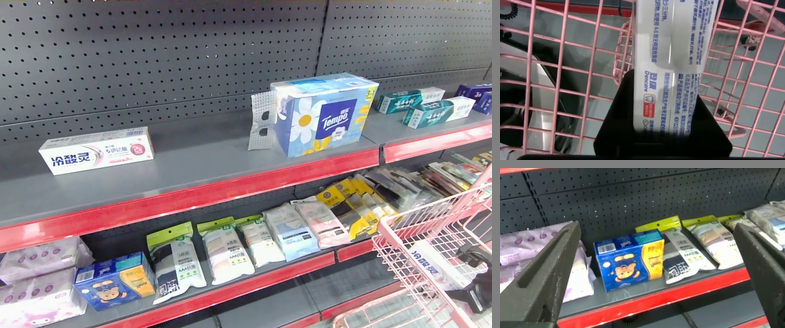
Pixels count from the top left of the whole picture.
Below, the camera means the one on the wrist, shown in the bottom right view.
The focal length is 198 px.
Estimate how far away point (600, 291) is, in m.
0.531
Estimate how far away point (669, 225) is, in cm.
68.1
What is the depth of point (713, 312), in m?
0.900
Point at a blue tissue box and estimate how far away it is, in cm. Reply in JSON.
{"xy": [629, 259], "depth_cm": 46.6}
